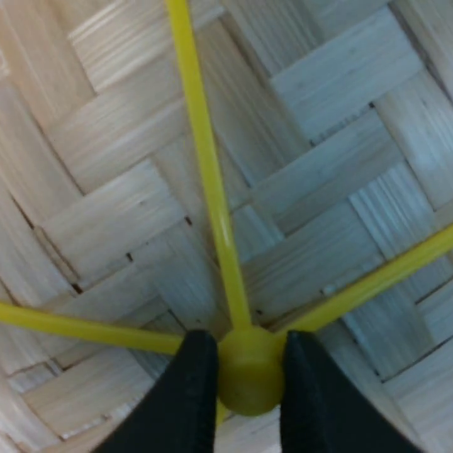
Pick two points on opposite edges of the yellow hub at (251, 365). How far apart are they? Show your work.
True size ≈ 1.9 cm
Opposite edges: (251, 327), (251, 416)
Apparent size = 416 - 327 = 89 px
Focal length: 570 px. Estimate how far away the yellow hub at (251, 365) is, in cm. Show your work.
Distance = focal length · true size / apparent size = 570 · 1.9 / 89 = 12.2 cm
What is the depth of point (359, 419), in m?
0.08
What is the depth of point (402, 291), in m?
0.13
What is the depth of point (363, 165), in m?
0.13
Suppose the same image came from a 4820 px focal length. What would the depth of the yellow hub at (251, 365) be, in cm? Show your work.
Distance = focal length · true size / apparent size = 4820 · 1.9 / 89 = 102.9 cm
